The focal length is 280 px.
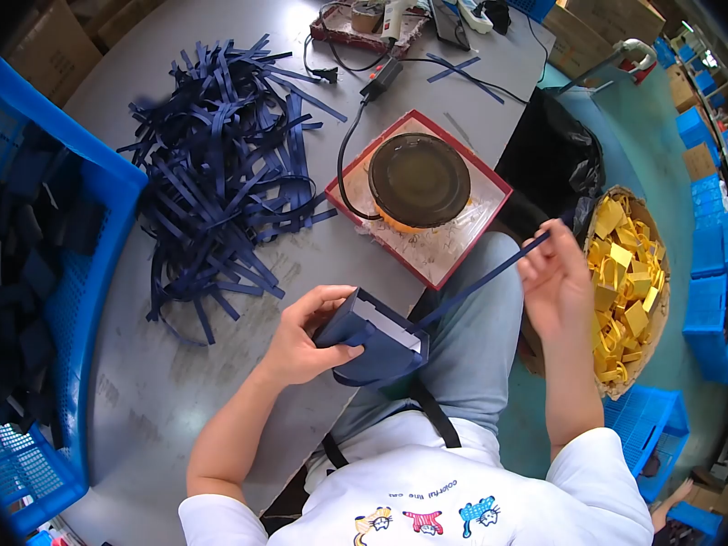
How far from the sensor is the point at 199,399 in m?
0.33

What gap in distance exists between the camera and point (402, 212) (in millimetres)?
290

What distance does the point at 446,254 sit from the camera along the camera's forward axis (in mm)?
363

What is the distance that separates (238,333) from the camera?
34.2 centimetres

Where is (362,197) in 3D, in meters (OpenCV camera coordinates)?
(-0.002, -0.100, 0.366)

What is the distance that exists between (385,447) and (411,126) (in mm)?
465

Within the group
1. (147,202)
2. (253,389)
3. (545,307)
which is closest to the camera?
(545,307)

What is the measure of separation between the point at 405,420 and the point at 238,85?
628 mm

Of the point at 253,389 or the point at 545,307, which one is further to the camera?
the point at 253,389

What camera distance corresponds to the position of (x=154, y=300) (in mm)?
328

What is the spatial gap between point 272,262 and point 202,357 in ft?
0.55

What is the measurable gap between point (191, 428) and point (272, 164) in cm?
41.7

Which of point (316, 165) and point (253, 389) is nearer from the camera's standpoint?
point (253, 389)

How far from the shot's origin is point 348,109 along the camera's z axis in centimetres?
38.5

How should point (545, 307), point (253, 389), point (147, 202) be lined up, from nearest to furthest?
1. point (545, 307)
2. point (253, 389)
3. point (147, 202)

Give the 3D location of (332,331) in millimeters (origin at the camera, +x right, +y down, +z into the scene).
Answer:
(-29, 54, 257)

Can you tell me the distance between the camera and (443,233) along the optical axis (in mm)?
366

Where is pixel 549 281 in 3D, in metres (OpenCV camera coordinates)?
(0.189, 0.008, 0.244)

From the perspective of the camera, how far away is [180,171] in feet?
1.08

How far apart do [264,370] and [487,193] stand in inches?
14.57

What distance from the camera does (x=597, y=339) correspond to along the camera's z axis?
66.4cm

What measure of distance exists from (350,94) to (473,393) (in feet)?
1.76
